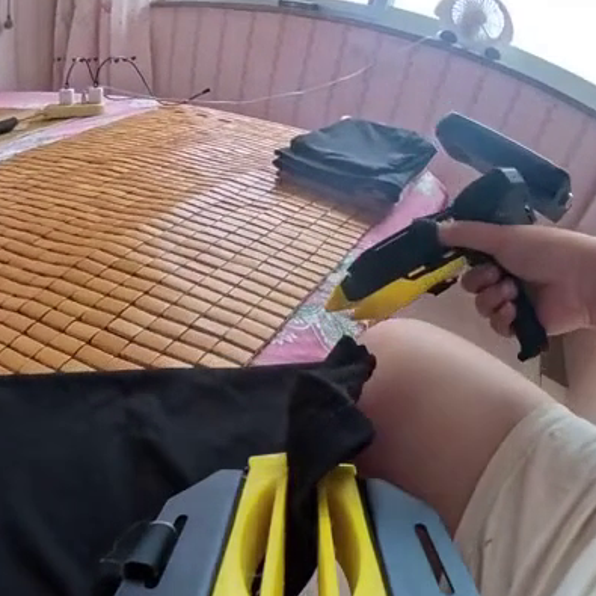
Query: Find the distance between the surface at x=118, y=331 and the camera. I need it in metres. Return JSON.
Result: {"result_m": 0.488}
Query: Range to the surface at x=97, y=270 in metres? Return JSON.
Result: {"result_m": 0.584}
Query: What depth would a depth sensor at the camera report for the surface at x=525, y=294 in metres? Return JSON.
Result: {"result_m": 0.304}
Query: What's the distance from my viewpoint to the surface at x=89, y=403 in metres? Return JSON.
Result: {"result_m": 0.373}
Query: Between the surface at x=334, y=141 and the surface at x=89, y=403, how far is it in metres? Return JSON.
Result: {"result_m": 0.775}
Query: Work out how far the surface at x=334, y=141 is from the camera's viewpoint. I need it in metres. Return JSON.
Result: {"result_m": 0.949}
Query: If I'm looking through this camera, how far away is the surface at x=59, y=524 in metres? Return JSON.
Result: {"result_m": 0.272}
Query: how far apart the surface at x=59, y=524 and the surface at x=118, y=331
I need it in metres. Return JSON.
Result: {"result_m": 0.254}
